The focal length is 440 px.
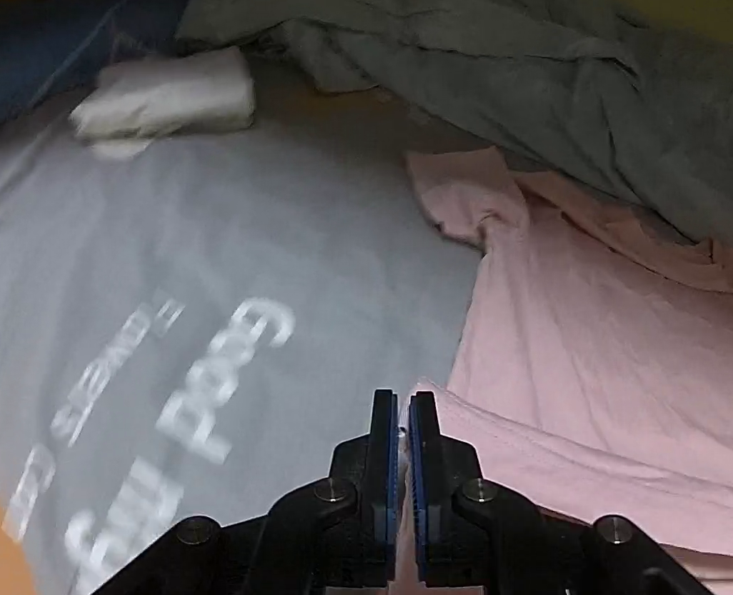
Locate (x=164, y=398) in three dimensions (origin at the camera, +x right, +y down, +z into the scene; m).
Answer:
(-0.098, 0.049, 0.194)

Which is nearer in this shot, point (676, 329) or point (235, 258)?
point (235, 258)

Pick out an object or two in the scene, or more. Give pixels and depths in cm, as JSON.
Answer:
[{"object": "pink shirt", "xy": [635, 378], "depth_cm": 26.3}]

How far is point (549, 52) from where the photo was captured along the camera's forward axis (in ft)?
1.72

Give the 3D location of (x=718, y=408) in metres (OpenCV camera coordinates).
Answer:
(0.266, 0.087, 0.248)

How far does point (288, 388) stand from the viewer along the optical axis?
216mm

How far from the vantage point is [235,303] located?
0.25m

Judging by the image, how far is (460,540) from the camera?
68 millimetres

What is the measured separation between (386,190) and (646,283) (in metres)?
0.26

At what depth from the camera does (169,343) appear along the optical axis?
0.709 ft

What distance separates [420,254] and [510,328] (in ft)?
0.28

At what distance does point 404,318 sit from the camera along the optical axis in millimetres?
268

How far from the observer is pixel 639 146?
1.513 feet

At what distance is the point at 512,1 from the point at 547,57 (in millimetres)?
237

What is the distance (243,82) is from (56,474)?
361 millimetres

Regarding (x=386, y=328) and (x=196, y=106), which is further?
(x=196, y=106)

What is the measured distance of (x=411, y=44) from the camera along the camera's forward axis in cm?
55.9

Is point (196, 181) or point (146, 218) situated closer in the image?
point (146, 218)
